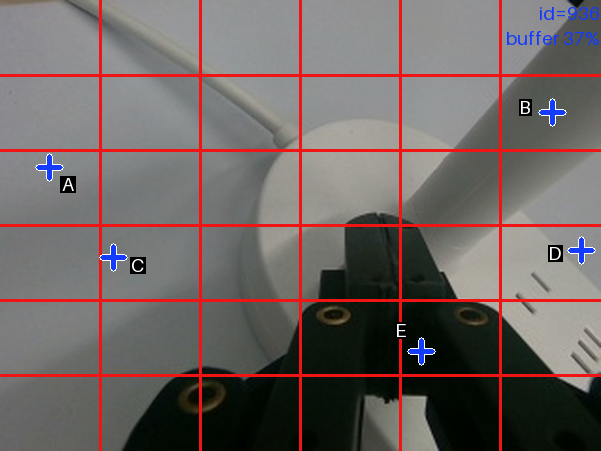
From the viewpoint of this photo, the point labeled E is 7.4 cm away.
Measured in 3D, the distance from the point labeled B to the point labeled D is 15.7 cm.
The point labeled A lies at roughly 13.5 cm from the camera.
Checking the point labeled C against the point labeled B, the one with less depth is the point labeled B.
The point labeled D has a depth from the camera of 19.3 cm.
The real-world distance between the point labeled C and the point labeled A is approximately 3.7 cm.
